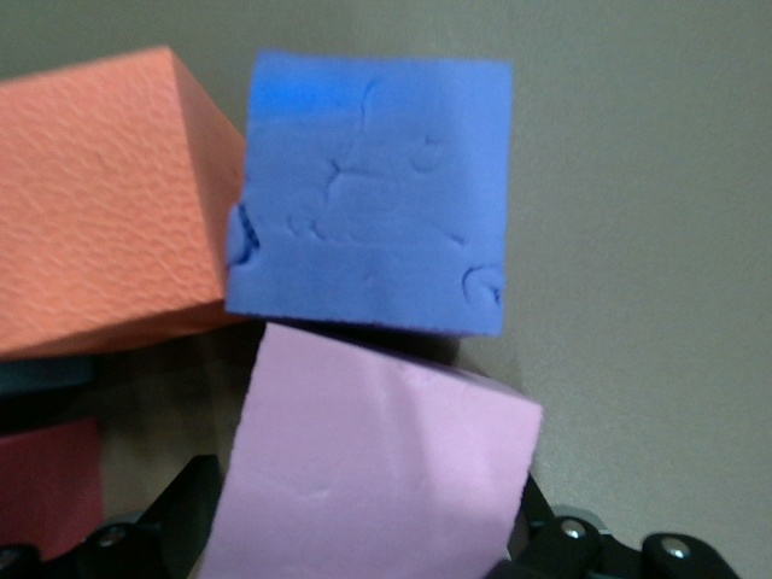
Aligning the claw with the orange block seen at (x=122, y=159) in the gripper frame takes 4 centimetres left and 9 centimetres up.
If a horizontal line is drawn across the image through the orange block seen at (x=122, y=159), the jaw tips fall below it.
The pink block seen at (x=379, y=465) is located 7 centimetres from the end effector's fingertips.
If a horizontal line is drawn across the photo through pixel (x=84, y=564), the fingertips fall above it.
